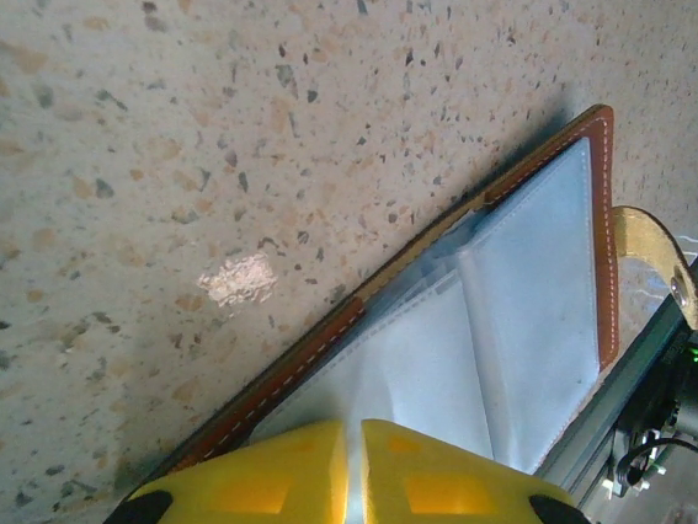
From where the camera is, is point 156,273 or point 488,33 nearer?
point 156,273

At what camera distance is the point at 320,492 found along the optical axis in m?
0.064

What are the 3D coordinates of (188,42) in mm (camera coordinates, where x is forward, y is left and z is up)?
(64, 22, 30)

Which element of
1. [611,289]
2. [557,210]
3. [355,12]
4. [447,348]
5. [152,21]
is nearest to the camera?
[152,21]

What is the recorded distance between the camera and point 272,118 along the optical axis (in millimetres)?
76

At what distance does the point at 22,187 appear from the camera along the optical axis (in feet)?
0.180

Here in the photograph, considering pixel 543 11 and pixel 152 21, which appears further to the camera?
pixel 543 11

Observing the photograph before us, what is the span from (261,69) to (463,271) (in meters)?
0.060

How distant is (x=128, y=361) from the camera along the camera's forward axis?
2.70 inches

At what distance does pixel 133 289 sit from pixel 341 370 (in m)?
0.041

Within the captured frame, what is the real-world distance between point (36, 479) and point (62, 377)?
0.015 metres

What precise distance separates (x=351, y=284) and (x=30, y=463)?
60 millimetres

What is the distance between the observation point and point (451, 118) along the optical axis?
0.356 ft

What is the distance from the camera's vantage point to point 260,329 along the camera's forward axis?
0.276 feet

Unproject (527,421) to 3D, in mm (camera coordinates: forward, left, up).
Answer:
(148, -55, -50)

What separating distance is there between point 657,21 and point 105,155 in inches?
8.31

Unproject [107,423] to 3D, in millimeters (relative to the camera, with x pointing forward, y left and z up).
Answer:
(68, 35, -23)

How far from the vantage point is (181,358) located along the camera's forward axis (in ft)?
0.244

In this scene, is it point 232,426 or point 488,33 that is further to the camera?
point 488,33

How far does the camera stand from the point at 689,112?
0.818ft

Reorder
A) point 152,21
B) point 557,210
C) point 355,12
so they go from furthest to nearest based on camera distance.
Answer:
1. point 557,210
2. point 355,12
3. point 152,21

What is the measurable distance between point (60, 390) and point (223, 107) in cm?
4.5

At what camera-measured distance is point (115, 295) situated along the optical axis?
0.213 feet
